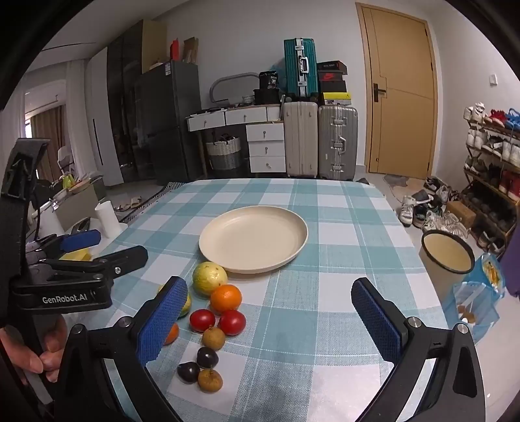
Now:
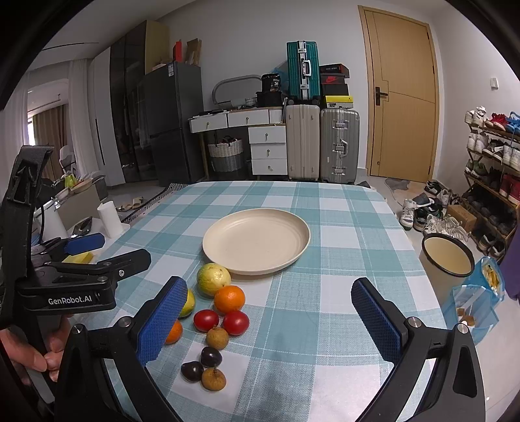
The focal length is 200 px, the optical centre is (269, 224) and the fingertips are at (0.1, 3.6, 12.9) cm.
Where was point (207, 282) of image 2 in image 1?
[203, 281]
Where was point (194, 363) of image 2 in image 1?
[190, 364]
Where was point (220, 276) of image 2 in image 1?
[216, 275]
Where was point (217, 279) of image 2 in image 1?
[213, 278]
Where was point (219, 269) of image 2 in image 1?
[215, 268]
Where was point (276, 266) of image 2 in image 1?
[273, 264]
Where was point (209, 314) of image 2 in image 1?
[205, 314]
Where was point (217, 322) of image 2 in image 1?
[214, 322]
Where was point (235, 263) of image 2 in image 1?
[232, 261]
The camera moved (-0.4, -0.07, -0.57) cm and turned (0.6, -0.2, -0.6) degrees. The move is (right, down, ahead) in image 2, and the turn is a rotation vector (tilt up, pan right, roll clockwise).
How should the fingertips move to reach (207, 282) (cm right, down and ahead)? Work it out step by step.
In image 1: (203, 281)
Lens distortion: small
With the camera's turn undone = (203, 281) rotated by (-0.6, 0.2, 0.6) degrees = (203, 283)
Parallax in x = 203 - 207 = -4 px, too small to triangulate
Depth by eye ≈ 26.2 cm
Right of the camera ≈ -8.7 cm
Down from the camera ≈ 8.1 cm
From the fingertips = (right, down, depth) - fingertips = (-8.7, 8.1, 26.2) - (0.1, 3.6, 12.9) = (-8.8, 4.5, 13.3) cm
Between the fingers? no
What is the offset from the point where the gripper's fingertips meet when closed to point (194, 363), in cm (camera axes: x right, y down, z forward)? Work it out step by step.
In image 1: (190, 364)
Lens distortion: too large to triangulate
Depth by eye ≈ 17.6 cm
Right of the camera ≈ -8.5 cm
Down from the camera ≈ 15.8 cm
From the fingertips = (right, down, depth) - fingertips = (-8.5, 15.8, 17.6) - (0.1, 3.6, 12.9) = (-8.6, 12.2, 4.7) cm
Between the fingers? no
